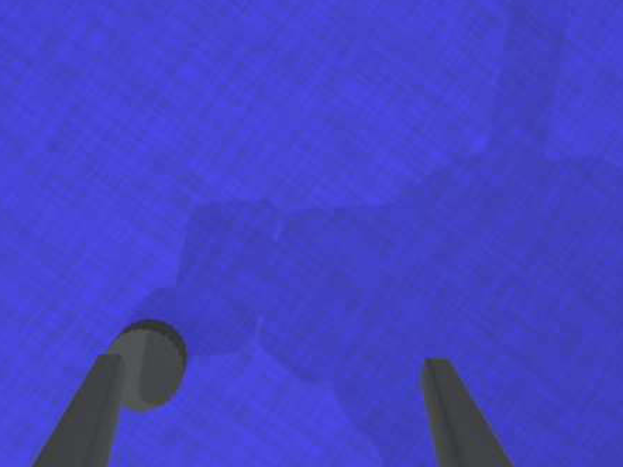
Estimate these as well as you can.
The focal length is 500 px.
### Is the gripper pointing at the surface at (251, 412) tightly enough, meaning within 0.04 m?
Nope.

### Find the left/right offset of the surface at (286, 364) relative to the tips of the gripper.
Right: 0.006 m.

### how far in front of the tool tip is the cap, along the approach
About 0.016 m.

### How far left or right should I steer the arm to line up with the cap?
Left: 0.037 m.

### In gripper-forward terms, how far away is the surface at (251, 412) from the tips?
About 0.016 m.

### how far ahead of the gripper tips is the surface at (306, 397) along its axis
About 0.020 m.

